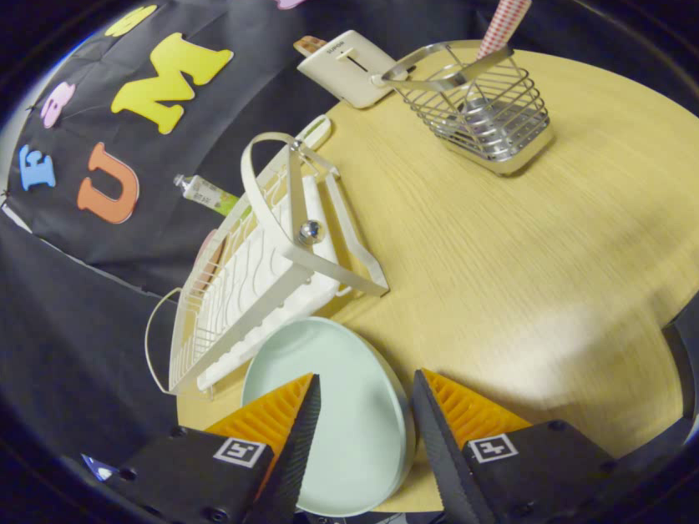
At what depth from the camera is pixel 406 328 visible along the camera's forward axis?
0.16m

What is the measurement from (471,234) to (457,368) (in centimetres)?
9.4

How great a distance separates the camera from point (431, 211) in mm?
191

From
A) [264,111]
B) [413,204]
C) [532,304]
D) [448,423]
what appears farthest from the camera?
[264,111]

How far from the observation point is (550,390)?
0.270 ft

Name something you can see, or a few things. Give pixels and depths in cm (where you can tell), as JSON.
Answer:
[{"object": "wire basket", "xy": [486, 111]}, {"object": "plate", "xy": [347, 415]}, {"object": "white rectangular box", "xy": [347, 68]}, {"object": "wooden table", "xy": [576, 239], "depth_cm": 10.5}, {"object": "small tube", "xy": [205, 193], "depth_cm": 51.0}, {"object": "dish rack", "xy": [267, 273], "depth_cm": 32.6}]

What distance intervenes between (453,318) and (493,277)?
0.113 ft

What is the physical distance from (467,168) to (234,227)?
0.55 meters

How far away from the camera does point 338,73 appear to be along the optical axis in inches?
13.19

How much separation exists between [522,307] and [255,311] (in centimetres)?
17.0

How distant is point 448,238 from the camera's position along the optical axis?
0.555ft

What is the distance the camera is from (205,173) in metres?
0.66

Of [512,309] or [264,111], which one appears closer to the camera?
[512,309]

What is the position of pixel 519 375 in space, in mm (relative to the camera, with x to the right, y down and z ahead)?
(80, 62, 98)

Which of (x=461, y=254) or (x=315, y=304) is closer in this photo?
(x=461, y=254)

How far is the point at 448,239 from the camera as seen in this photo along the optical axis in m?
0.17

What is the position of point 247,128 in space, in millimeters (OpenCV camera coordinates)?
(-274, -403, 588)

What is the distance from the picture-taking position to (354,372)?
0.539 ft
